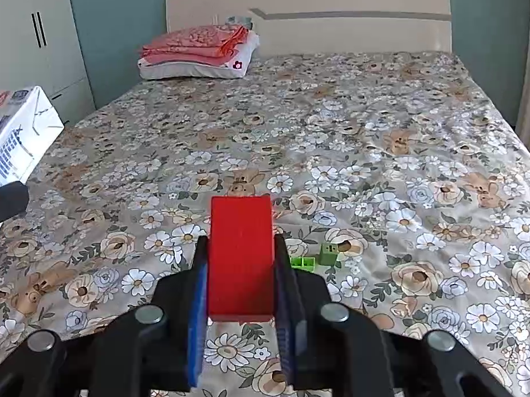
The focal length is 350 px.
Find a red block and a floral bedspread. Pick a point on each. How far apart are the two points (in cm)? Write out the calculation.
Red block: at (241, 246), depth ≈ 10.6 cm
Floral bedspread: at (387, 158), depth ≈ 90.3 cm
Offset across the image ≈ 40.7 cm
Depth offset = 90.3 - 10.6 = 79.7 cm
Total distance = √(offset across the image² + depth offset²) = √(40.7² + 79.7²) = 89.5 cm
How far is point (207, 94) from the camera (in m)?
1.639
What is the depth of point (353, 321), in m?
0.073
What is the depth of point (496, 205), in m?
0.635
